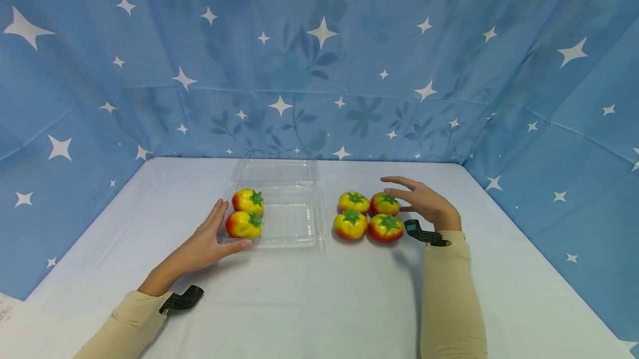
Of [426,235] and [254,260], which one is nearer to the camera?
[426,235]

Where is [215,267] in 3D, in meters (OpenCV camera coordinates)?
(-0.195, 0.191, 0.457)

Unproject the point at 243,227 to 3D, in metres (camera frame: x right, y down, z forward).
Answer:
(-0.140, 0.104, 0.455)

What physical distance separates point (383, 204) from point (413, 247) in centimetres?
12.2

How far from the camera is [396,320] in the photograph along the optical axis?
1.310 ft

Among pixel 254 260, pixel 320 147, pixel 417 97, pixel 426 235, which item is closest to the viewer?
pixel 426 235

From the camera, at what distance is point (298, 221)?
1.837ft

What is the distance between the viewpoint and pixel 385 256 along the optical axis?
0.50 meters

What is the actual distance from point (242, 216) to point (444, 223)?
1.257 ft

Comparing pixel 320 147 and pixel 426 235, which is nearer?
pixel 426 235

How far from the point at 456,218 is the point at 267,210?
1.331ft

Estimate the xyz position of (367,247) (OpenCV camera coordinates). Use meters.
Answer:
(0.115, 0.167, 0.515)

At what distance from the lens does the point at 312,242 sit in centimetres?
51.7

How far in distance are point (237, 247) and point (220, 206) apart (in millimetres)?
114

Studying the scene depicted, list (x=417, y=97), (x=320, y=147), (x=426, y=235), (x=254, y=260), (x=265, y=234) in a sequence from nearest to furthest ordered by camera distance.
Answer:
(x=426, y=235) < (x=254, y=260) < (x=265, y=234) < (x=417, y=97) < (x=320, y=147)

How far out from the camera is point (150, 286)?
0.35 m

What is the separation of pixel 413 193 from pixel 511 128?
0.41 meters

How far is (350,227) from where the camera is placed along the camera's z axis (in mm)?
493

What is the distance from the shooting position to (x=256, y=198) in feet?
1.74

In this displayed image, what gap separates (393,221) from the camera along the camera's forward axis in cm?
50.2

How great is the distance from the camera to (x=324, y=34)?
19.95 inches

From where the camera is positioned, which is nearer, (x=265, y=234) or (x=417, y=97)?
(x=265, y=234)

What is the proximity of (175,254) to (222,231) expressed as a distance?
12.2 centimetres
